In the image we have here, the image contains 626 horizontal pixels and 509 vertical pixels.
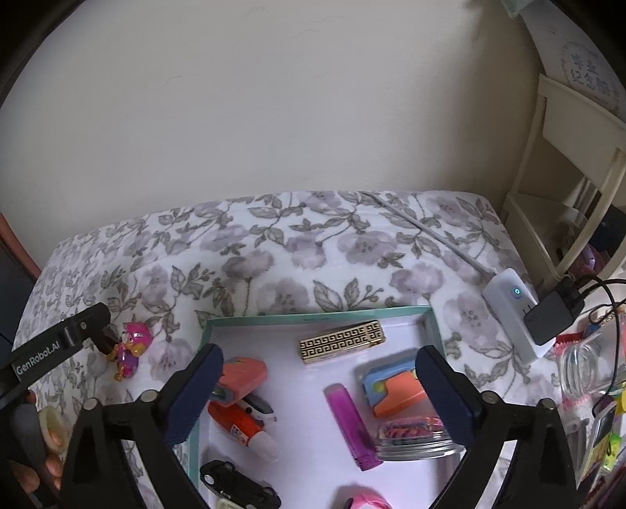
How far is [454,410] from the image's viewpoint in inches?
2.62

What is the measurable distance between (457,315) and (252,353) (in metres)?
0.225

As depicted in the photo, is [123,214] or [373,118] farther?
[123,214]

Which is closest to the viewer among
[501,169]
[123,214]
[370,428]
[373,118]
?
[370,428]

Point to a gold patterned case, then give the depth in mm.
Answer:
[342, 340], 217 mm

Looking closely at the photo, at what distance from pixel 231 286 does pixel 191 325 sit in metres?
0.071

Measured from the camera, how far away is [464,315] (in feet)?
0.765

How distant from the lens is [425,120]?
0.293 meters

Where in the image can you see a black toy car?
(235, 483)

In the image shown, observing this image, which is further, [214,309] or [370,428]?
[214,309]

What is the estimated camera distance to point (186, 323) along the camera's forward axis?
260 mm

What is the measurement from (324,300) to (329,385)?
92 millimetres

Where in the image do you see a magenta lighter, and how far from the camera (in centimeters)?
(350,423), 17.7 centimeters

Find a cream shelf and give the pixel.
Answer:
[580,136]

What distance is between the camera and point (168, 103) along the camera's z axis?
26.7 cm

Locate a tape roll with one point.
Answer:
[53,425]

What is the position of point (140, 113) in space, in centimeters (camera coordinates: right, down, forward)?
(-32.0, -29.4, 26.9)

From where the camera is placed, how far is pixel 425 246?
295 mm

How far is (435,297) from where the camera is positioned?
251 mm

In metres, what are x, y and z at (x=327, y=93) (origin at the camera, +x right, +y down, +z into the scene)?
(0.014, -0.266, 0.277)

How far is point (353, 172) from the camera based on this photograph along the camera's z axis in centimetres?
37.4

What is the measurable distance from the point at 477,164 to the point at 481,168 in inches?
0.53

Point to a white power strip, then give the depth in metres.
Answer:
(517, 313), 0.195 metres
